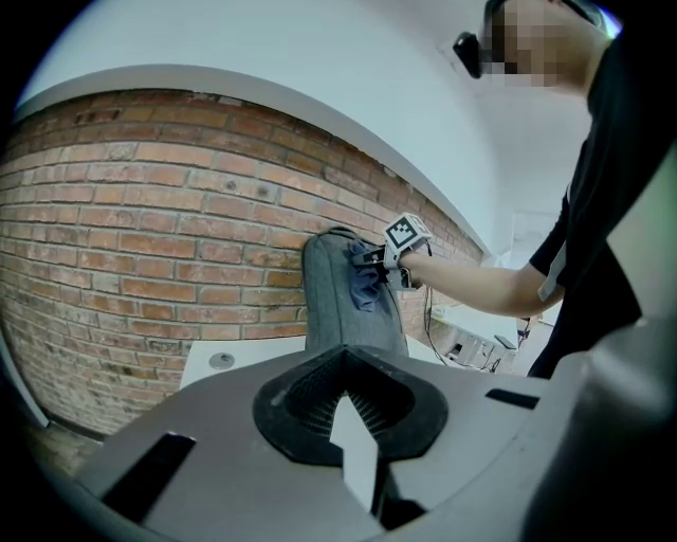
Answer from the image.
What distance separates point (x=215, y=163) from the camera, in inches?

Approx. 11.6 in

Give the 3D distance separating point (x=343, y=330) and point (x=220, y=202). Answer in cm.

Approx. 41.8 cm

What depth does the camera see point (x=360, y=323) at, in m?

Approx. 0.314 m

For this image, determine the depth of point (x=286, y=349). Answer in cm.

Approx. 43.2 cm

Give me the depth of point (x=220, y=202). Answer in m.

Approx. 0.326 m

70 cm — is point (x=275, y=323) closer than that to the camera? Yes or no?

Yes

